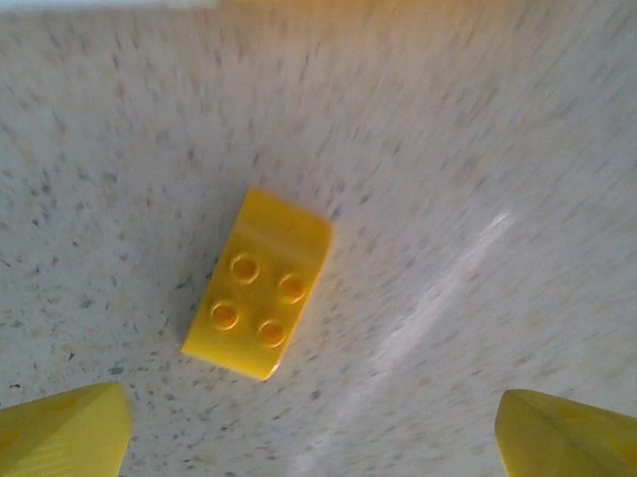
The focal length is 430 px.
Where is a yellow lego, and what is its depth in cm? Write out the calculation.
Location: (273, 258)
Edge pixels: (226, 366), (294, 207)
Size in pixels = √((294 - 226)² + (366 - 207)²) = 173 px
Actual size ≈ 5.9 cm
Depth = focal length · actual size / size in pixels = 430 · 5.9 / 173 = 14.7 cm
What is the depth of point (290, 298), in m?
0.14
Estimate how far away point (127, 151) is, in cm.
14.3
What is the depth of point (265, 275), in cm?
13.6
